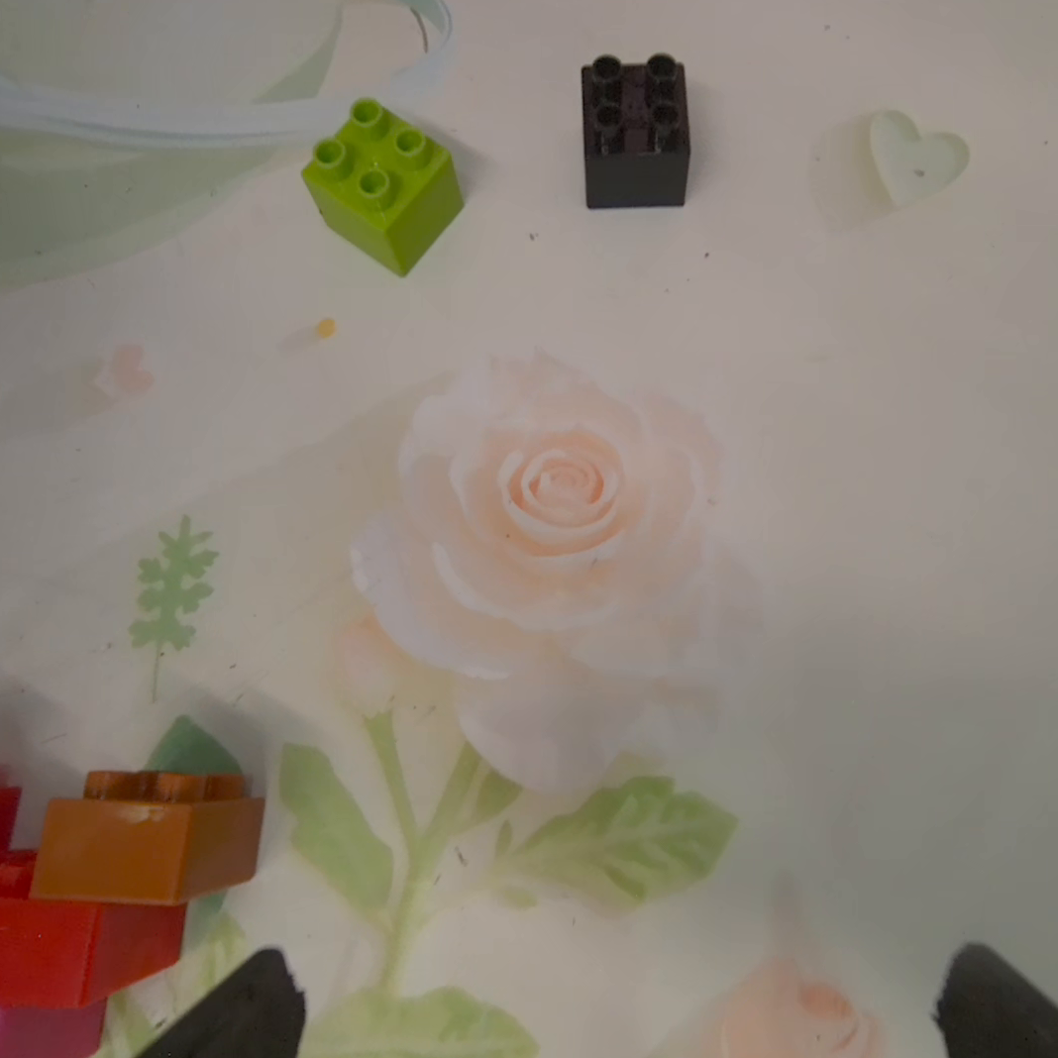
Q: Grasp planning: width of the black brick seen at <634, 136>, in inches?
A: 1.3in
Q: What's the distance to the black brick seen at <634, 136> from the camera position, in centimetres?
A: 19.9cm
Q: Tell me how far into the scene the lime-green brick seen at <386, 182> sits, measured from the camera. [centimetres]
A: 18.9cm
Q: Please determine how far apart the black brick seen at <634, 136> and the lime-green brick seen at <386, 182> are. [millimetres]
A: 74mm
